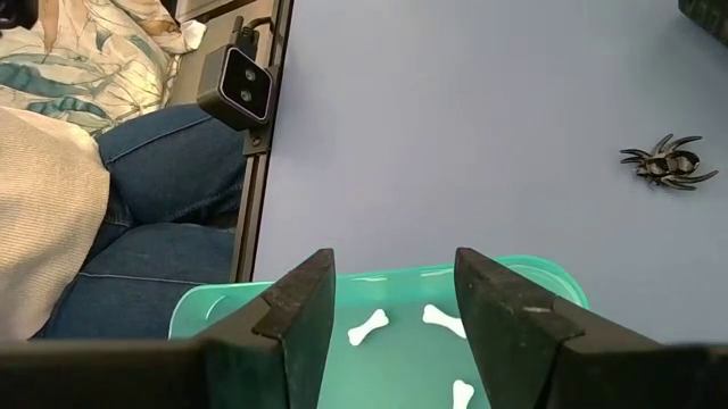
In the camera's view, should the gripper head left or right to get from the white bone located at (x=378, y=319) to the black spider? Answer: Right
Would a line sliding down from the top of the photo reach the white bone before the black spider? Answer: No
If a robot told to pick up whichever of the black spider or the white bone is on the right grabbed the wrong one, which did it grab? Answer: The white bone
